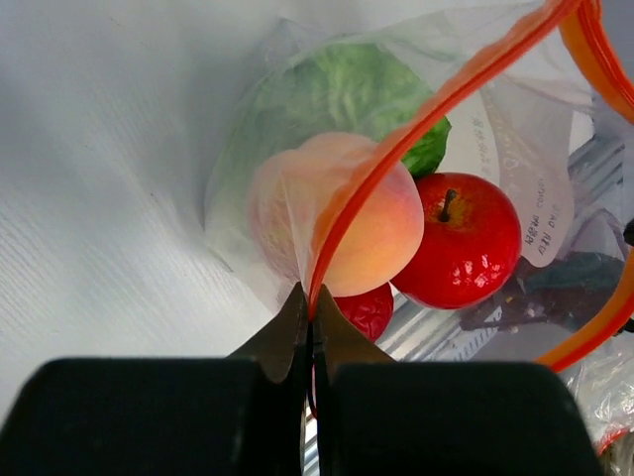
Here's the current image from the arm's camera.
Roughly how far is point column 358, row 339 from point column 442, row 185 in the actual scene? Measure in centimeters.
About 15.2 centimetres

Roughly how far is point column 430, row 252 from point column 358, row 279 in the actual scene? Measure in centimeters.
About 5.8 centimetres

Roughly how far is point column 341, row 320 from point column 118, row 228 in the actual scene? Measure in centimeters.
About 21.9 centimetres

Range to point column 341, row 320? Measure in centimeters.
About 10.2 centimetres

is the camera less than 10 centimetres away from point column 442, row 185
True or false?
False

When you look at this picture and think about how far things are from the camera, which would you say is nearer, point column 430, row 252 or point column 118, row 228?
Point column 430, row 252

